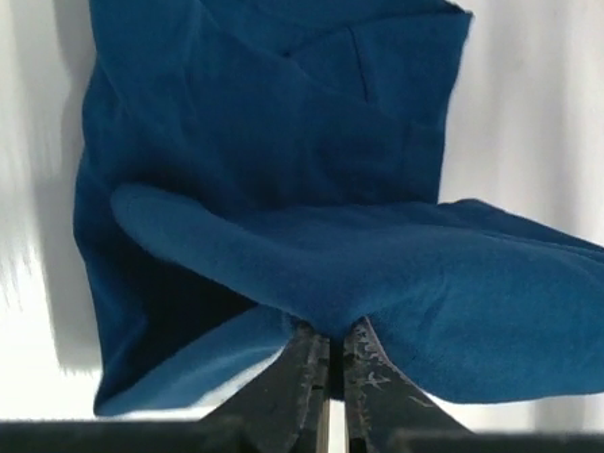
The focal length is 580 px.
Is point (174, 287) farther from the camera than point (577, 27), or is it the other way around? Reply in plain English.

Ranking point (174, 287) and point (577, 27) by depth, the farther comes out as point (577, 27).

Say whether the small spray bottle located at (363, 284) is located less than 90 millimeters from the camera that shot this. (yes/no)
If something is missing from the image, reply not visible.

not visible

Do you have the cloth in sight? (yes/no)

Yes.

